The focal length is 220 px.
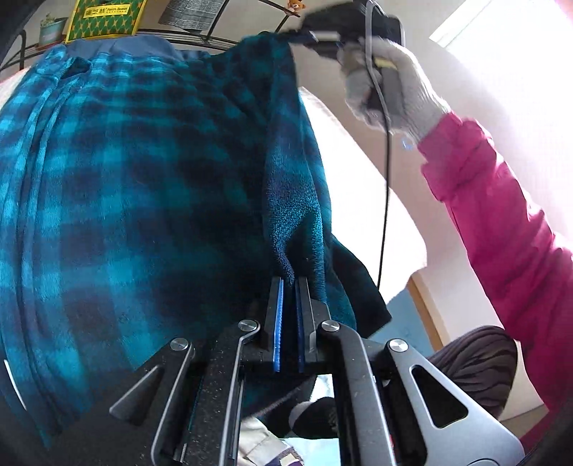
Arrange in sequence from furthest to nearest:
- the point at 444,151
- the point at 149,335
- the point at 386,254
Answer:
the point at 386,254
the point at 444,151
the point at 149,335

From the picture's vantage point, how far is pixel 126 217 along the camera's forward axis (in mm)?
122

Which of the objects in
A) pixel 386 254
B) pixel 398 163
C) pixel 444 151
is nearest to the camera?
pixel 444 151

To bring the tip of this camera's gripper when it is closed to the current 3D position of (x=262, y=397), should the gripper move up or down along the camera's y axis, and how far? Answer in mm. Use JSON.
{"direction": "down", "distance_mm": 72}

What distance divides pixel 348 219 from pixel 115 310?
0.29 metres

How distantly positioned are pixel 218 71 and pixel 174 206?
0.27 metres

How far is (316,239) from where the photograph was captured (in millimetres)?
130

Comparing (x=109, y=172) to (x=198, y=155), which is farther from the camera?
(x=198, y=155)

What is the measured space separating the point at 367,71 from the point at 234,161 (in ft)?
0.55

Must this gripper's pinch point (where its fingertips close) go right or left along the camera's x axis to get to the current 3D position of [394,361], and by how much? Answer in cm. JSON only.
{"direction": "right", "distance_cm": 3.4}

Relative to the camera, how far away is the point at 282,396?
116 mm

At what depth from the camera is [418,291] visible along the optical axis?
94.3 cm

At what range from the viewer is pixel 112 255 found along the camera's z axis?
0.10 metres

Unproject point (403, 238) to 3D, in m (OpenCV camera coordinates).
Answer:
(0.219, 0.020, 0.383)

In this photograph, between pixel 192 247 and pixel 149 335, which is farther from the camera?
pixel 192 247

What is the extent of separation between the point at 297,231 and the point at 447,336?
1.24 m

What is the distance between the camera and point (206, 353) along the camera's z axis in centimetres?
6.3

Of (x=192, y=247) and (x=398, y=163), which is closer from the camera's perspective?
(x=192, y=247)

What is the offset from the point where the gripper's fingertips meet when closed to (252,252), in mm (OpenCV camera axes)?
(-27, -16, 34)

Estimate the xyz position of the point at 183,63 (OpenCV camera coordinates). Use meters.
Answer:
(-0.192, -0.303, 0.288)

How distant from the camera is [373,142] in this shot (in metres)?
1.03

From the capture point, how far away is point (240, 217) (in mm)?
177

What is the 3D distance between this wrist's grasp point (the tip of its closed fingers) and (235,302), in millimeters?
38

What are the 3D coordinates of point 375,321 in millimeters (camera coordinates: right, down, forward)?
(77, 82, 174)

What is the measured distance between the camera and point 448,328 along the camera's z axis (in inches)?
33.43

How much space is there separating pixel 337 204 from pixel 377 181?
215 millimetres

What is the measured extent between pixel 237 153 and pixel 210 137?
1.41 inches
